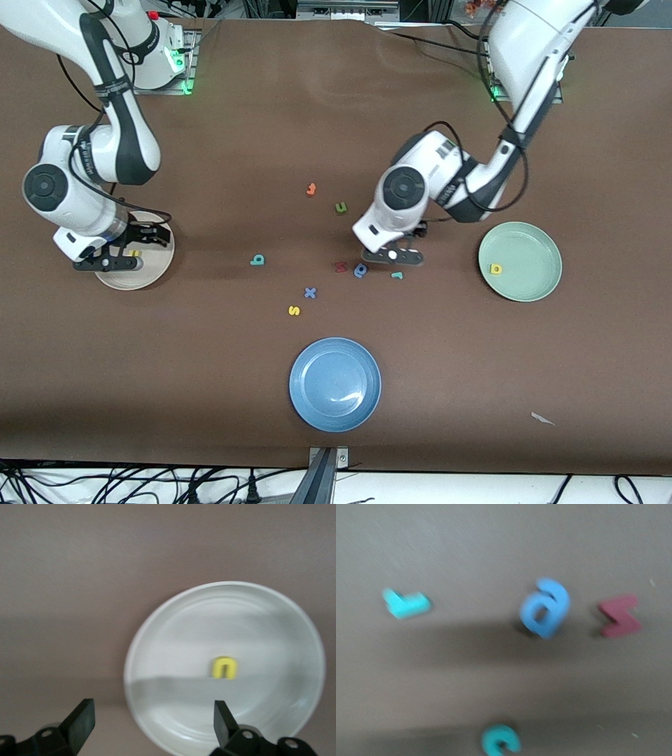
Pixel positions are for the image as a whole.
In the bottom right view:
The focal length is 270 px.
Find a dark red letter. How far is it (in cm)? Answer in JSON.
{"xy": [620, 616], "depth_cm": 16.7}
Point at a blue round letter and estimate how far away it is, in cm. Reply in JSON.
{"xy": [545, 607], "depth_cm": 16.9}
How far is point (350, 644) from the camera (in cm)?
18.5
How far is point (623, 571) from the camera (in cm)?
16.7
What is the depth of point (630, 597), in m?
0.17
